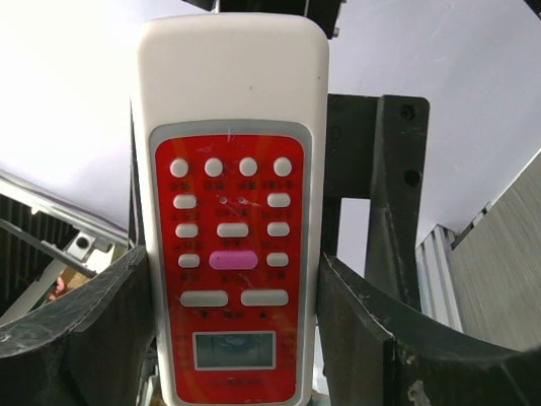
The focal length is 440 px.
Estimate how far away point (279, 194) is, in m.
0.124
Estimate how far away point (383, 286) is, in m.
0.165
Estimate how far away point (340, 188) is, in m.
0.214
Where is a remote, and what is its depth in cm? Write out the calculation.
Location: (231, 90)
Opposite edges: (143, 212), (320, 216)
Apparent span = √((320 − 143)² + (216 − 212)²) = 177 px
True span ≈ 5.1 cm
Depth = focal length × true span / apparent span = 440 × 5.1 / 177 = 12.7 cm
